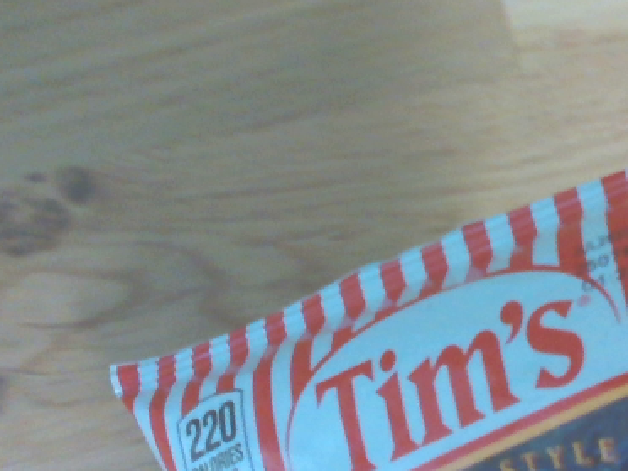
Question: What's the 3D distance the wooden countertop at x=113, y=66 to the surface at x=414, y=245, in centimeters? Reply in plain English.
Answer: roughly 8.3 cm

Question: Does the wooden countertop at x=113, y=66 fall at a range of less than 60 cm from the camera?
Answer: yes

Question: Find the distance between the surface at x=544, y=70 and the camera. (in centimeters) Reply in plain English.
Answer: The depth is 24.2 cm.

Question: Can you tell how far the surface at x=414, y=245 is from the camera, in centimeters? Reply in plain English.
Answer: Somewhere near 24.2 cm.

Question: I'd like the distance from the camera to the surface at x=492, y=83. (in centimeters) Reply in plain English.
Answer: The surface at x=492, y=83 sits about 24.3 cm away.

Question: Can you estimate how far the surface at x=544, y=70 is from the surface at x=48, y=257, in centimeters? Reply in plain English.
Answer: Around 12.5 cm, point to point.

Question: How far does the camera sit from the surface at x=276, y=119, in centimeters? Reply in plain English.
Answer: About 24.5 cm from the camera.

